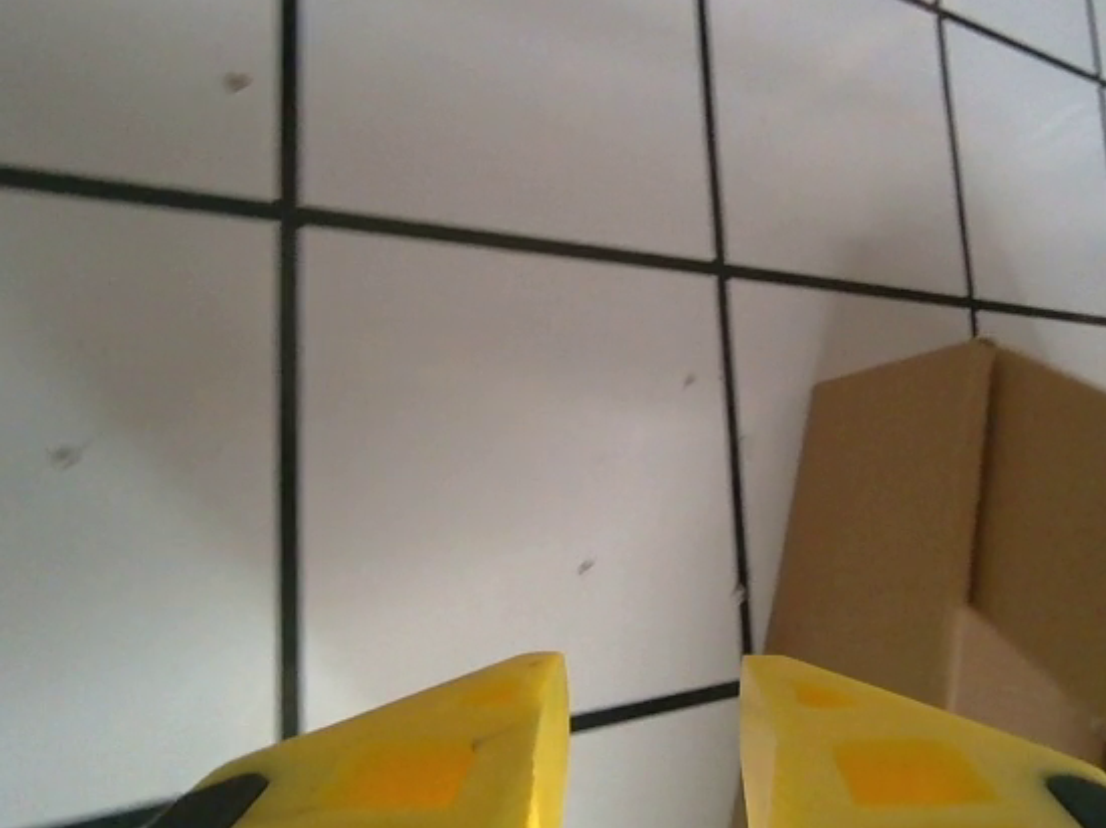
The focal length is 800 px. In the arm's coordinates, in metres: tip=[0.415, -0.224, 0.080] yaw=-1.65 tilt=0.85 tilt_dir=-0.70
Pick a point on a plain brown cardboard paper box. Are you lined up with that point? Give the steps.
Plain brown cardboard paper box: at (972, 483)
Going straight down, the gripper lands at: (447, 641)
Error right in the picture ~ 0.088 m
Error up in the picture ~ 0.030 m
Picture right, in the arm's axes = (cos(yaw), sin(yaw)) = (cos(-1.65), sin(-1.65)) = (-0.079, -0.997)
Picture up, in the arm's axes = (-sin(yaw), cos(yaw)) = (0.997, -0.079)
Move = error right * picture right + error up * picture up = 0.088 * (-0.079, -0.997) + 0.030 * (0.997, -0.079) = (0.023, -0.090) m
Target = tip + move = (0.415, -0.224) + (0.023, -0.090) = (0.438, -0.314) m
Distance to move = sqrt(0.023**2 + (-0.090)**2) = 0.093 m
Lined up (within 0.02 m)? 0.093 >= 0.02, so no
